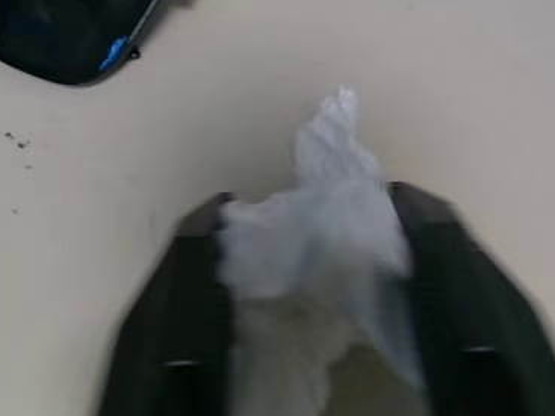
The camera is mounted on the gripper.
Depth to the crumpled white tissue at pixel 316,224, please. Answer in cm.

~10.7 cm

Which is closer to where the photo was taken from, the surface at 534,34 or the surface at 463,265?

The surface at 463,265

distance camera the surface at 80,2
Answer in cm.

~17.3 cm

Estimate depth: the surface at 371,12. Answer in cm.

~17.4 cm

Which is the more faraway one, the surface at 312,204 or the surface at 387,86?

The surface at 387,86

Distance from camera to the surface at 359,312: does it exceed 5 cm? Reply YES or NO.

YES

Please estimate how far the crumpled white tissue at pixel 316,224 lies from the surface at 80,2. Answer in cm.

~11.3 cm

What distance separates the surface at 312,204 from the surface at 463,265, in cm?

~3.0 cm

